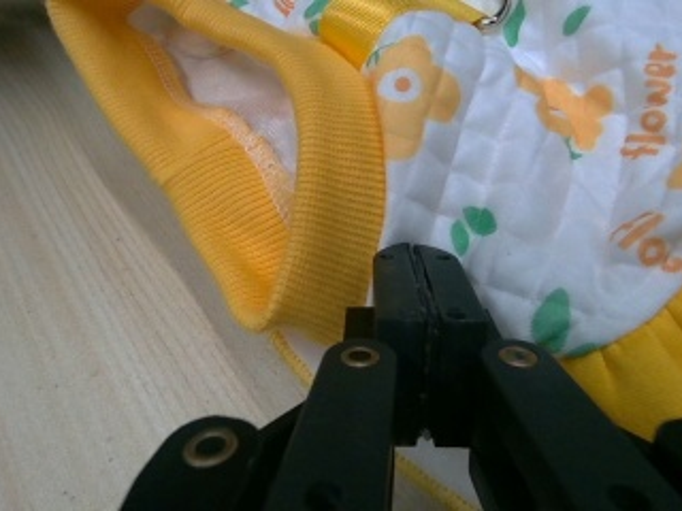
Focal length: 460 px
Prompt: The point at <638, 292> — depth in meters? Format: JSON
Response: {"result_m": 0.098}

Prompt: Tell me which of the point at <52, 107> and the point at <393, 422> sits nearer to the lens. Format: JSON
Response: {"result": "point at <393, 422>"}

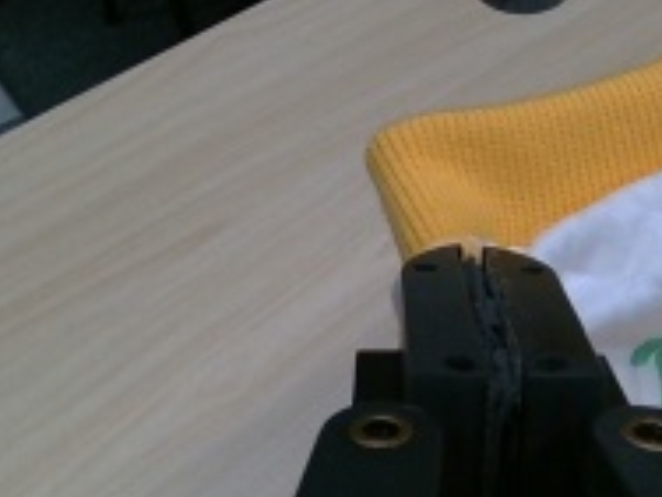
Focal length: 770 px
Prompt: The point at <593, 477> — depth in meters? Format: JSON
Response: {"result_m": 0.066}

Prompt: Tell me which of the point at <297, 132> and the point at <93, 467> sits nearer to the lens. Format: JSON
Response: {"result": "point at <93, 467>"}

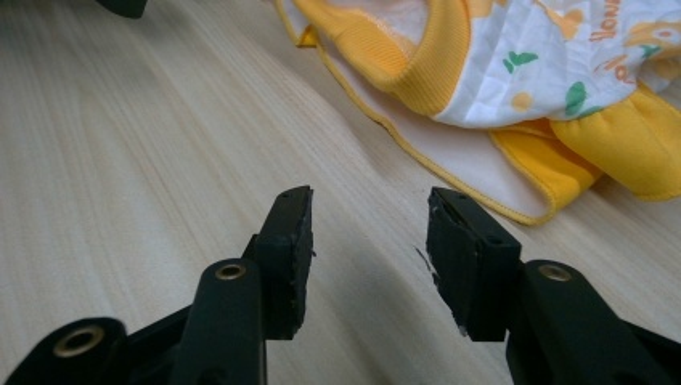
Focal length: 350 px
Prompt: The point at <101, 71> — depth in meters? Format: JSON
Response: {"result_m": 0.184}

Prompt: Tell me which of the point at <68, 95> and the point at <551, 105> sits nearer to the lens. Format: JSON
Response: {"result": "point at <551, 105>"}

